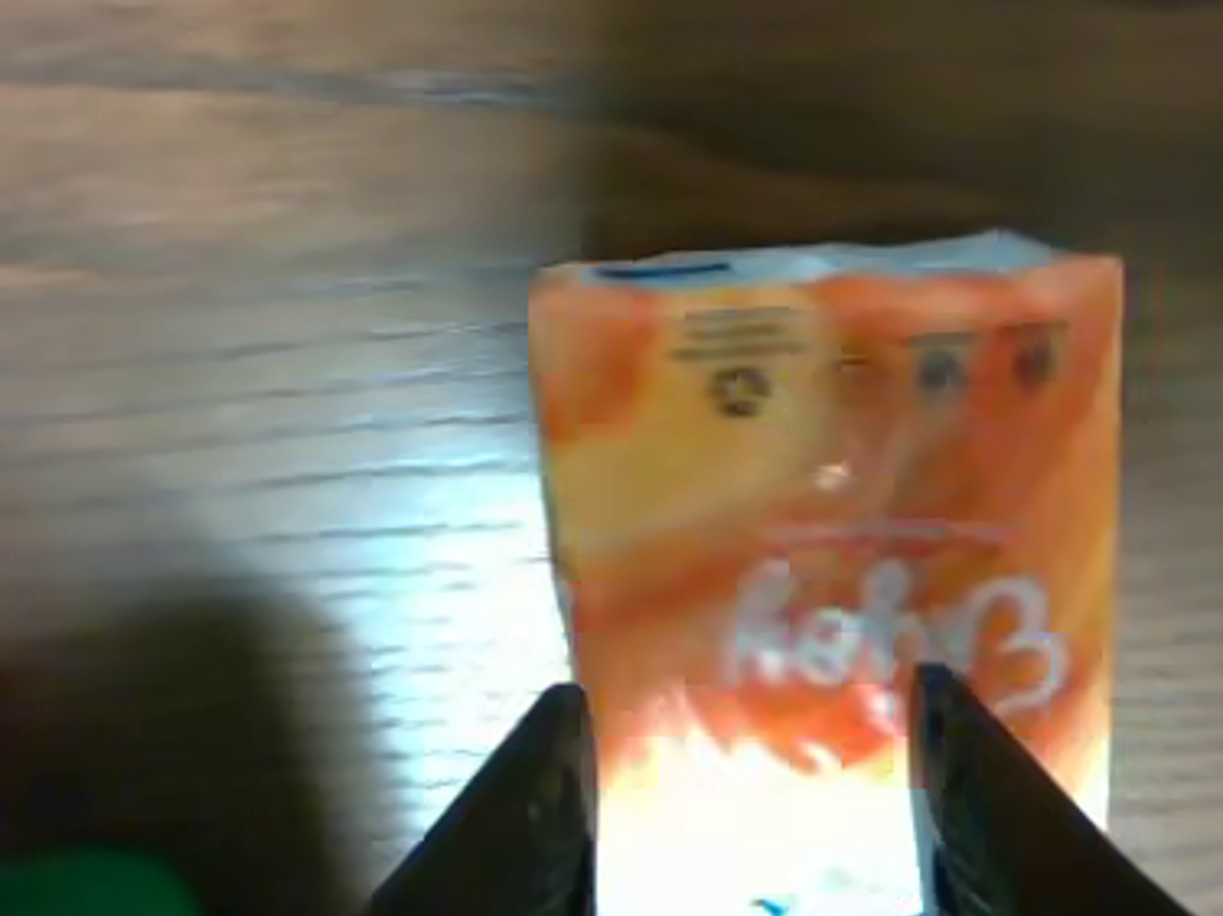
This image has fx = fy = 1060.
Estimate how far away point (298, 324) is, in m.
0.119
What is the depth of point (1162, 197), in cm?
11.5
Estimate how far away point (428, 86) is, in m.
0.113
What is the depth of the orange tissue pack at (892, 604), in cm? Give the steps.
True size ≈ 5.1 cm
Edge pixels: (567, 627), (1110, 589)
Apparent size = √((1110 − 567)² + (627 − 589)²) = 544 px
Depth = focal length × true size ÷ apparent size = 1060 × 5.1 ÷ 544 = 9.9 cm
